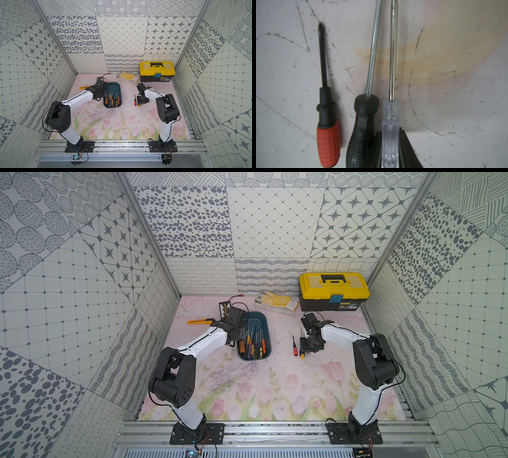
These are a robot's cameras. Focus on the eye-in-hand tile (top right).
L/R offset from the fingertips to the black-handled screwdriver seen at (361, 124) (centimeters; count left as positive)	+2
measured depth of the black-handled screwdriver seen at (361, 124) (centimeters)	8
fingertip distance (the red-handled screwdriver seen at (328, 143)) (centimeters)	6
Hand cam up/down from the gripper's centerline for the black-handled screwdriver seen at (361, 124)	up
